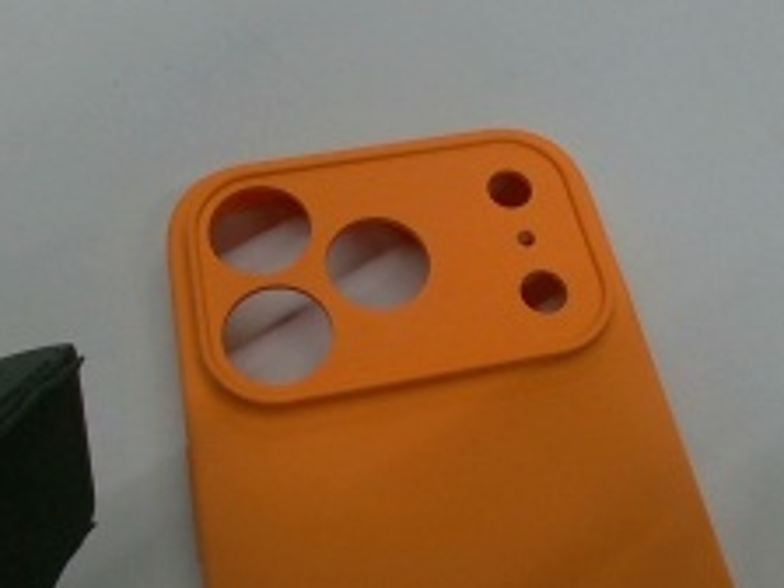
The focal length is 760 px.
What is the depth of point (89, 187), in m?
0.145
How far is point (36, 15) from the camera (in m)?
0.161
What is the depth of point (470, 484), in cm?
11.6
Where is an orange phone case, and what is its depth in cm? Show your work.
Location: (453, 484)
Edge pixels: (192, 492), (675, 433)
Span in the image = √((675 - 192)² + (492 - 433)²) = 487 px
Actual span ≈ 7.6 cm
Depth = focal length × actual span / span in the image = 760 × 7.6 / 487 = 11.9 cm
